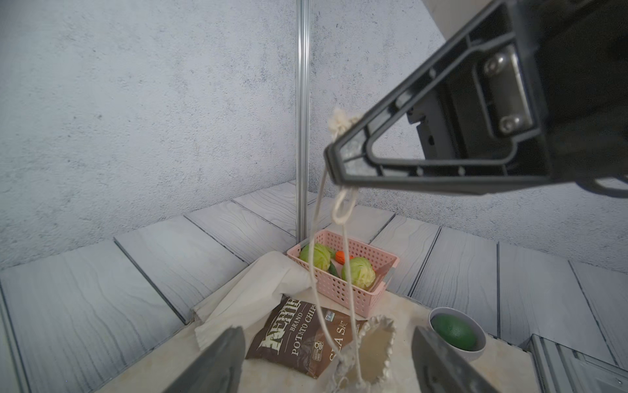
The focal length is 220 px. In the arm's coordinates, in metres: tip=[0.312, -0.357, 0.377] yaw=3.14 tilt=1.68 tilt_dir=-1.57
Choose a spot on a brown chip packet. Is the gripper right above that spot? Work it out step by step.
Brown chip packet: pixel (291, 343)
Going straight down, the gripper lands at: (321, 332)
Gap right in the picture ~ -0.043 m
Gap up in the picture ~ 0.251 m (measured in the arm's xy plane; from this camera angle, the point appears below the landing spot)
Picture right, in the arm's axes = (cos(yaw), sin(yaw)) = (cos(3.14), sin(3.14)) = (-1.000, 0.002)
Picture up, in the arm's axes = (-sin(yaw), cos(yaw)) = (-0.002, -1.000)
Move = gap right * picture right + gap up * picture up = -0.043 * (-1.000, 0.002) + 0.251 * (-0.002, -1.000) = (0.042, -0.251) m
New position = tip + move = (0.312, -0.357) + (0.042, -0.251) = (0.354, -0.608) m
Length of the move = sqrt(0.042**2 + (-0.251)**2) = 0.254 m
Lined up (within 0.02 m)? 0.254 >= 0.02, so no
